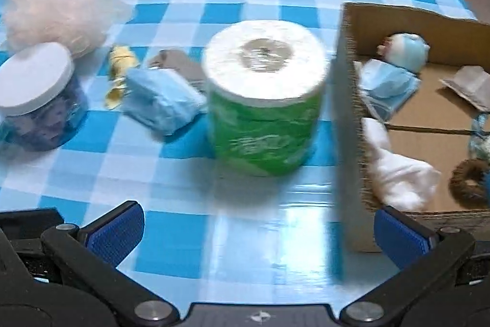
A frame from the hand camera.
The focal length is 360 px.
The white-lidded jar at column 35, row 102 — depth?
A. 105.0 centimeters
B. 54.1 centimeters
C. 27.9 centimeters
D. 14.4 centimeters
C

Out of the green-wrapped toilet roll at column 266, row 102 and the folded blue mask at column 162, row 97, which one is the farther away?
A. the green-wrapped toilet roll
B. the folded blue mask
B

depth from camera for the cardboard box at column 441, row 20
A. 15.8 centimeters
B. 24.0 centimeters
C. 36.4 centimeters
C

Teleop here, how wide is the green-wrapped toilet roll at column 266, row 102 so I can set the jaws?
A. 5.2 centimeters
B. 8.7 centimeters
B

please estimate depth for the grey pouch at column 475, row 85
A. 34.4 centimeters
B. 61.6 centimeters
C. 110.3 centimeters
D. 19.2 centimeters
A

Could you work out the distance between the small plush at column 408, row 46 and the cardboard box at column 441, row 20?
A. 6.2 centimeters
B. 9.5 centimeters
A

